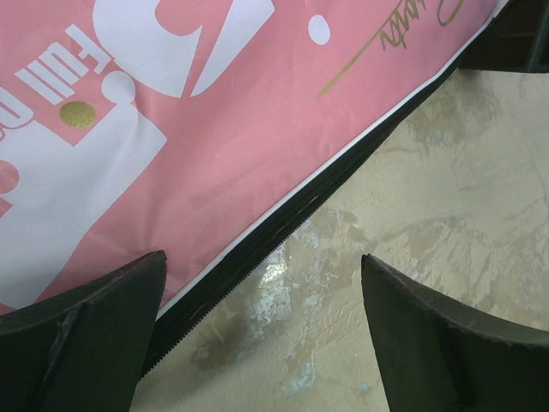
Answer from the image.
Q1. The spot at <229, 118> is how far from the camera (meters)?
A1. 0.173 meters

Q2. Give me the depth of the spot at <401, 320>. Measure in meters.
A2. 0.100 meters

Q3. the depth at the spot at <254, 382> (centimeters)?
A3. 17.2 centimeters

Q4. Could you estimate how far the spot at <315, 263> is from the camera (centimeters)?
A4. 19.7 centimeters

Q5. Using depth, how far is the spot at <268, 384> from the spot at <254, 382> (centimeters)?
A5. 0.9 centimeters

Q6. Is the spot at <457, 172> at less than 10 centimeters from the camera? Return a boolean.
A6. false

